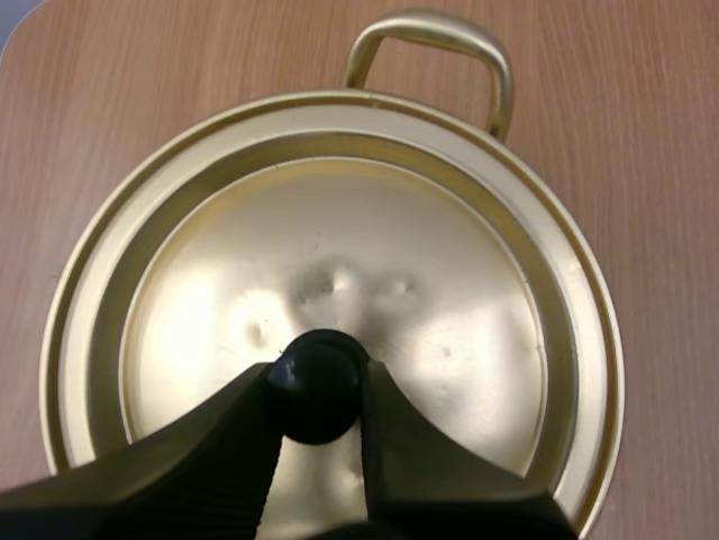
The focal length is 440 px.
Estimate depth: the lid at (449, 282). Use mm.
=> Approx. 147 mm
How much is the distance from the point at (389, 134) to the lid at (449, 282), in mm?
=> Approx. 54 mm
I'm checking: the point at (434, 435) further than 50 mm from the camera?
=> Yes
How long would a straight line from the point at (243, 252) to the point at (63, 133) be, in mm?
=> Approx. 191 mm
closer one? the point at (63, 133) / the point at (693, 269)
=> The point at (693, 269)
